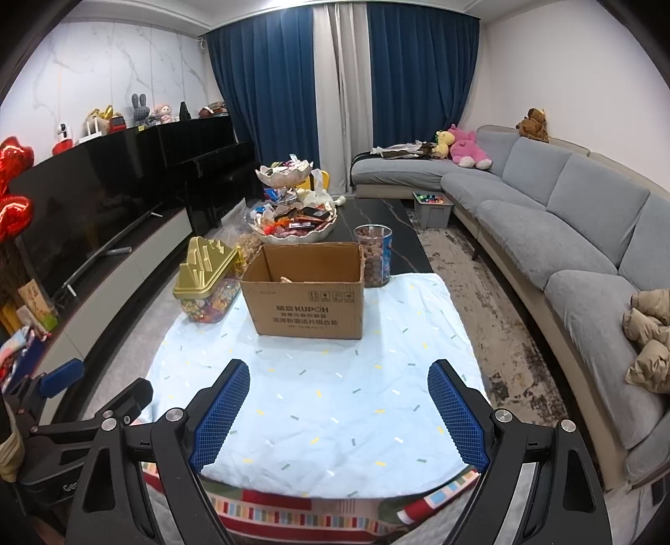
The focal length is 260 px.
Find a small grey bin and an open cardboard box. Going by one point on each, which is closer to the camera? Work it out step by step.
Small grey bin: at (432, 206), depth: about 176.3 cm
Open cardboard box: at (307, 291), depth: about 46.5 cm
Depths: 46.5 < 176.3
Closer: open cardboard box
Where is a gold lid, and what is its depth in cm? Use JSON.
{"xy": [207, 279], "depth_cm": 56.4}
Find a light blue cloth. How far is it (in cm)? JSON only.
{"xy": [318, 386], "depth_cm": 45.1}
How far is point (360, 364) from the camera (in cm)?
48.4
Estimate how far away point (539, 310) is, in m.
0.82
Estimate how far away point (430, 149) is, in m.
2.15
